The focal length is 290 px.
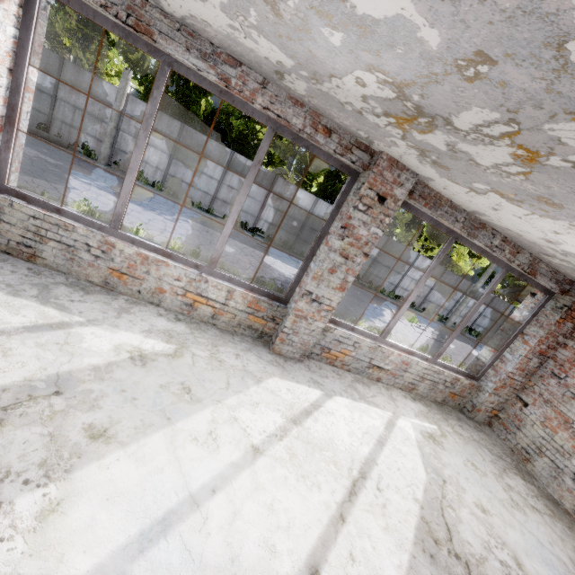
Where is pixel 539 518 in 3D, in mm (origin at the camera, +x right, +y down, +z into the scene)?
(3537, 3247, 4035)

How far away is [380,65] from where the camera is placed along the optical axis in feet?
5.91

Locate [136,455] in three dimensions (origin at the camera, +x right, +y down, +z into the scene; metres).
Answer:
(-1.18, 1.31, 2.24)

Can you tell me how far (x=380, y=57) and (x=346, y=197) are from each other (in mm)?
2304

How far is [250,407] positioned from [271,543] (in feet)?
4.18

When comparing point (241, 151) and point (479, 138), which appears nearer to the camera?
point (479, 138)

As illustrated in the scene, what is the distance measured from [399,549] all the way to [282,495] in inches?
47.1

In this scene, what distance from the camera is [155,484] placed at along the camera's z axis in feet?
6.99

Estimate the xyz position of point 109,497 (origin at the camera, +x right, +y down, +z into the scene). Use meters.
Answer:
(-1.20, 1.41, 1.93)

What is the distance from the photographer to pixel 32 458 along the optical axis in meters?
1.92

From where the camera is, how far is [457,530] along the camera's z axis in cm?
313

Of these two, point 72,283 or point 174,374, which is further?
point 72,283

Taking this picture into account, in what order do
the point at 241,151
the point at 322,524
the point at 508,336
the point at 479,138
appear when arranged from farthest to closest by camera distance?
the point at 241,151 → the point at 508,336 → the point at 322,524 → the point at 479,138

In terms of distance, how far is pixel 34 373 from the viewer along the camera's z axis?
2.43m

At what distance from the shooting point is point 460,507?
3477mm

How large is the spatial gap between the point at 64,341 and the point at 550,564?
19.5 feet

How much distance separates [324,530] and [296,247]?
17.7 m

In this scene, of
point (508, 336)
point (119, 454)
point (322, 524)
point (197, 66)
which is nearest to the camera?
point (119, 454)

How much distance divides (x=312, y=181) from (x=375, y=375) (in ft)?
53.7

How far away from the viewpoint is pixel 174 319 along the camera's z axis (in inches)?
159

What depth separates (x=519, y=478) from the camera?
475 centimetres

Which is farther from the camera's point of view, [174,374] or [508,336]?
[508,336]

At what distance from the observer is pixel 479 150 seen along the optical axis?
221 cm
